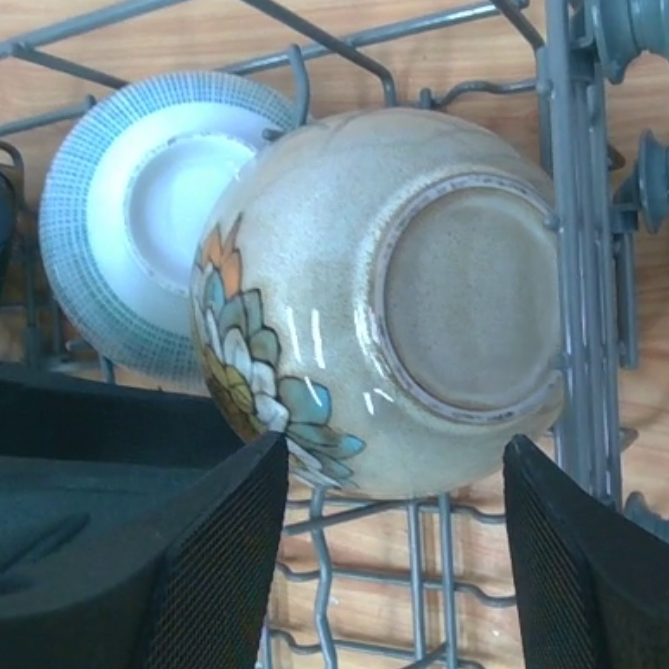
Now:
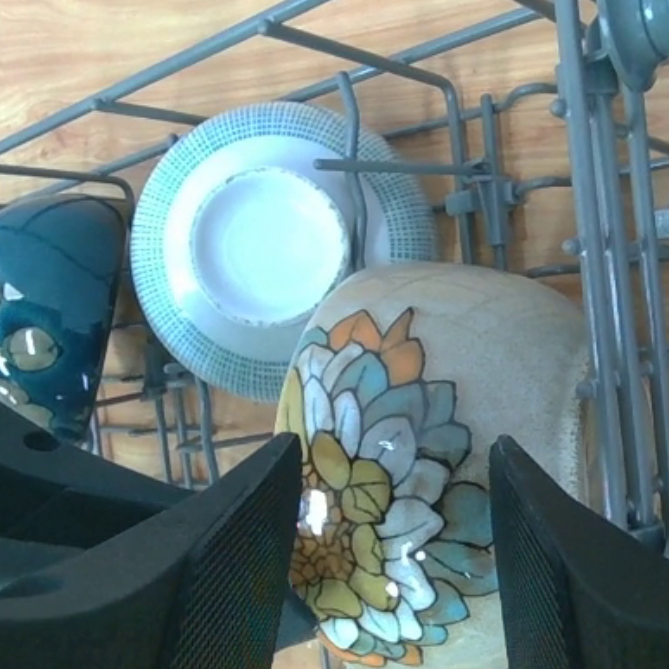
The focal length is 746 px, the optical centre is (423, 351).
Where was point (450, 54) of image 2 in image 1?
[395, 43]
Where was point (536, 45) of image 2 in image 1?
[480, 43]
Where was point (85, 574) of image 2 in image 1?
on the gripper
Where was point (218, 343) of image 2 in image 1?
[142, 315]
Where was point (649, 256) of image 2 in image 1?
[604, 244]
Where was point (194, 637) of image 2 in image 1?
on the gripper
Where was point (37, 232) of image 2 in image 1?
out of view
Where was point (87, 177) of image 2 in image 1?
out of view
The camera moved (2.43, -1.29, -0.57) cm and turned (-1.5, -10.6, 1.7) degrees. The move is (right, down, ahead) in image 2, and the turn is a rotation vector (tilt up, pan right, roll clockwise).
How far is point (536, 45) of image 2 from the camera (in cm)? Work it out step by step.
Same point in image 1: (480, 43)
Lens distortion: small
Corrected for the turn = (480, 43) rotated by (1.5, 10.6, -1.7) degrees = (614, 6)
Shift in x = 614 − 536 = 78 px
Pixels from centre = 614 − 423 = 191 px
Depth = (focal length × move right − pixels from centre × move ahead) ÷ shift = (746 × 2.43 − 191 × (-0.57)) ÷ 78 = (1812.78 − (-108.87)) ÷ 78 = 1921.65 ÷ 78 = 24.6 cm
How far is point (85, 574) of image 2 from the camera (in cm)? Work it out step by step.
Same point in image 1: it moves with the camera, so can't triangulate
Depth by eye ≈ 7.7 cm
